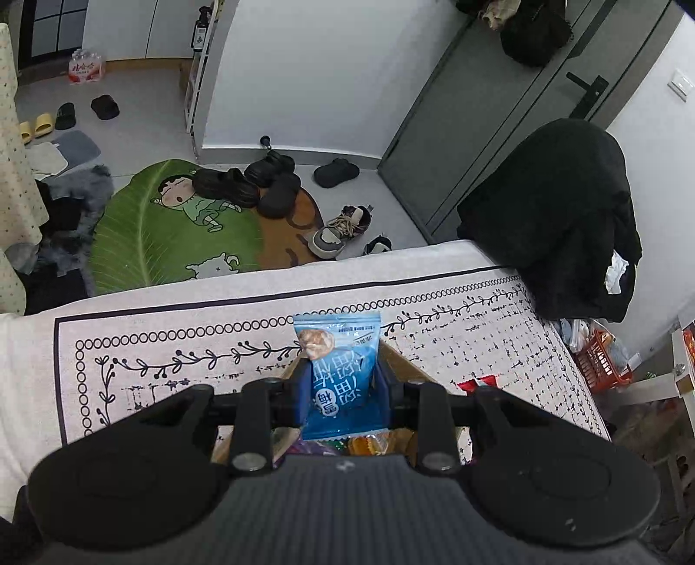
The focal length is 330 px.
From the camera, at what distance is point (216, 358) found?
30.7cm

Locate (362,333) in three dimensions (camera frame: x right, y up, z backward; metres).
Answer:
(0.009, -0.021, -0.152)

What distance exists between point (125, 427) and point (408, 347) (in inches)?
14.78

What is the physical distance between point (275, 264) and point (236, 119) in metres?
0.599

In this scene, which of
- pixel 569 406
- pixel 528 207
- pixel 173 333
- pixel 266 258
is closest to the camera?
pixel 173 333

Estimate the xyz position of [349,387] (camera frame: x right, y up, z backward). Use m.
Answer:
(0.002, -0.044, -0.143)

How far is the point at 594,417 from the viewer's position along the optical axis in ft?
1.494

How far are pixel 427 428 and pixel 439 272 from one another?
1.520 ft

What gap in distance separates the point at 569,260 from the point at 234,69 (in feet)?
3.679

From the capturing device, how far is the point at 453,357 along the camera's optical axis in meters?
0.419

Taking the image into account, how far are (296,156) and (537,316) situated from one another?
1149mm

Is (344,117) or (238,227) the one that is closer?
(238,227)

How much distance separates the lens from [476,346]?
44.7 centimetres

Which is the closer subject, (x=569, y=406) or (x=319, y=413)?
(x=319, y=413)

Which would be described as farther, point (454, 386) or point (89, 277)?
point (89, 277)

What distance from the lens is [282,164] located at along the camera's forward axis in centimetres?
118.8

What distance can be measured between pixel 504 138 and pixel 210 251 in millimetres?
1100

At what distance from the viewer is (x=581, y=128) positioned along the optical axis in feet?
1.549

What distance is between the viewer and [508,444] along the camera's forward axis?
6.1 centimetres

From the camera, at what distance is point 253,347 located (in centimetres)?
33.0

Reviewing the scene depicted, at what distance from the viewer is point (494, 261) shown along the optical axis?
23.44 inches

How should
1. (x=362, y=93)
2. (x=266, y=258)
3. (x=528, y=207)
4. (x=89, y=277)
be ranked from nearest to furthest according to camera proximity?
(x=528, y=207)
(x=89, y=277)
(x=266, y=258)
(x=362, y=93)

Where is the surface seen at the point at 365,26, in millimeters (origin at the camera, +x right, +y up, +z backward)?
(77, 967, -893)
